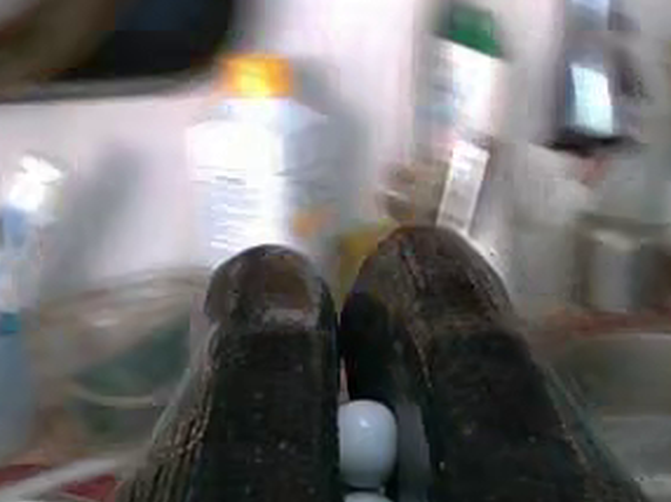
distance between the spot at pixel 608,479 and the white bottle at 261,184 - 20.5 in
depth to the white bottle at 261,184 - 22.8 in
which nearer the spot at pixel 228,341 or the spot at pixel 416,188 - The spot at pixel 228,341
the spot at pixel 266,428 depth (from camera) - 2.7 in
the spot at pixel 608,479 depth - 2.6 in
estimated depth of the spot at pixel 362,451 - 3.1 in
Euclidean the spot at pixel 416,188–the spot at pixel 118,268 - 9.1 in
